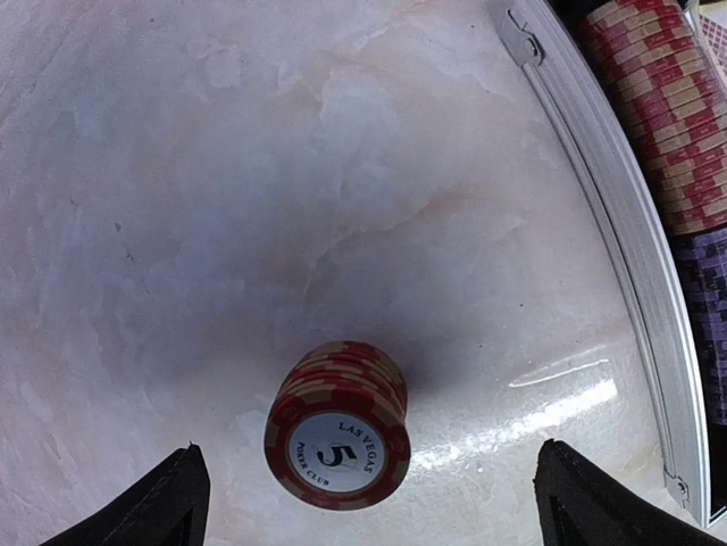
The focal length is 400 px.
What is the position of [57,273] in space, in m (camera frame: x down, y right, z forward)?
(0.000, -0.132, 0.137)

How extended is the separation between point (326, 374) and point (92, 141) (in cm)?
13.1

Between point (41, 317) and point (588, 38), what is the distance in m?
0.233

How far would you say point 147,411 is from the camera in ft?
0.458

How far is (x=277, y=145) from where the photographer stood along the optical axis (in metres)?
0.126

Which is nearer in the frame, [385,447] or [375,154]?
[385,447]

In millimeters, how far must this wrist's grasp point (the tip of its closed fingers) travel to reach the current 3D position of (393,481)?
10

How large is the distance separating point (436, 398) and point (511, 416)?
29 millimetres

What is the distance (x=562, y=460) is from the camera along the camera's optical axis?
0.259 feet

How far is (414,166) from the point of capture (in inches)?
4.86

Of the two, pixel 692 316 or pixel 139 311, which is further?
pixel 139 311

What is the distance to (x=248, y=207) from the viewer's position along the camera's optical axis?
0.422 feet

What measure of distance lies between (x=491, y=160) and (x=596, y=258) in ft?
0.163

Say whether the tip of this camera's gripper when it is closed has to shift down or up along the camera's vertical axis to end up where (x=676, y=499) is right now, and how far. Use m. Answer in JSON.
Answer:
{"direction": "down", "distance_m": 0.048}

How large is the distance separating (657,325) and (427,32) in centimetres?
12.3

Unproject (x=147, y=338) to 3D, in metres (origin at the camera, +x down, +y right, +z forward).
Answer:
(0.025, -0.083, 0.136)

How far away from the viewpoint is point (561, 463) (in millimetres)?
79

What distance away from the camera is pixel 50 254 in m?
0.137

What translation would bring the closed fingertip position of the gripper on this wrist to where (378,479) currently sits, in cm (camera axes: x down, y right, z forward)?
(0.5, 0.3, 0.5)

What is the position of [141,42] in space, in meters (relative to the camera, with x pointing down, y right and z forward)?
(-0.092, -0.090, 0.125)

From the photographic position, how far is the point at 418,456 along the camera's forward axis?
133 mm

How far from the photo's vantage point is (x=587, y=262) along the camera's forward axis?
0.401 feet

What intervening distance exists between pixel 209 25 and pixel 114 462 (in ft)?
0.619

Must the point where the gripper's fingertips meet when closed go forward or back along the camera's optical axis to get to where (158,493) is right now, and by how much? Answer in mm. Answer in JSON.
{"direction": "back", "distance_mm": 25}

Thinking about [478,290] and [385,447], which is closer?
[385,447]
